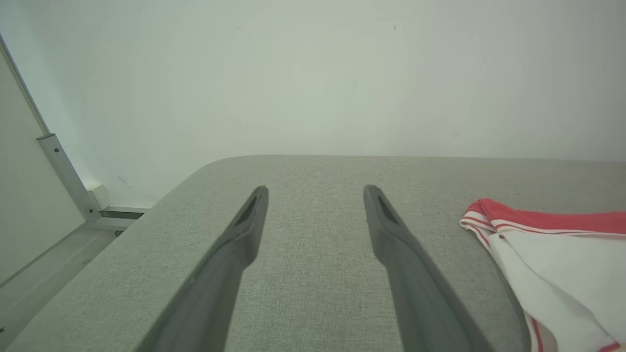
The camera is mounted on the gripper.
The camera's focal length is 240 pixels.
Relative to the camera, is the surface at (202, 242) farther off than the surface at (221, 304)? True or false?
True.
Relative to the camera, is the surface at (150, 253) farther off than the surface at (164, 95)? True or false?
False.
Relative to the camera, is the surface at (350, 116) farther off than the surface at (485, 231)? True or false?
True.
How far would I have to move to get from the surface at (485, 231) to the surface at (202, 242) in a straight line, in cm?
33.4
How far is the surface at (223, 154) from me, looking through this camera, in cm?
72.0
